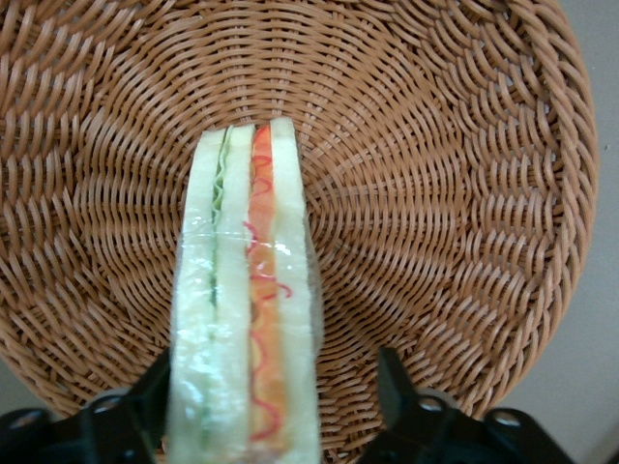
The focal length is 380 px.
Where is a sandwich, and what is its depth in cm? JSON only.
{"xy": [247, 291], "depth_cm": 13.3}
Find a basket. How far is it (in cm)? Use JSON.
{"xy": [464, 193], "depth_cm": 20.6}
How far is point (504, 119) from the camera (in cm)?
17.7
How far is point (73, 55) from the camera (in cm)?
17.6
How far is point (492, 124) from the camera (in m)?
0.182
